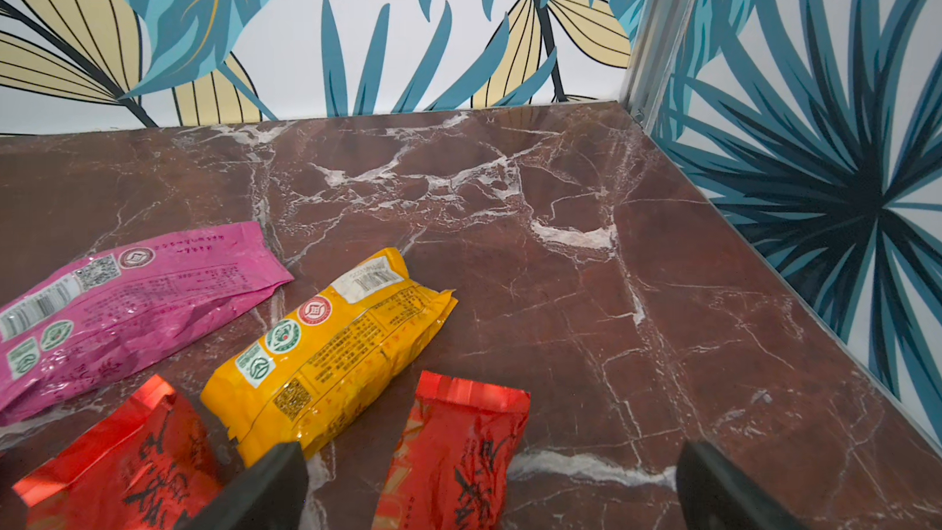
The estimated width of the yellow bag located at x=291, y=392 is 5.4 centimeters.
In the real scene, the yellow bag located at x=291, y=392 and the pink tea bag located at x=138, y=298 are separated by 9.9 centimeters, point to point.
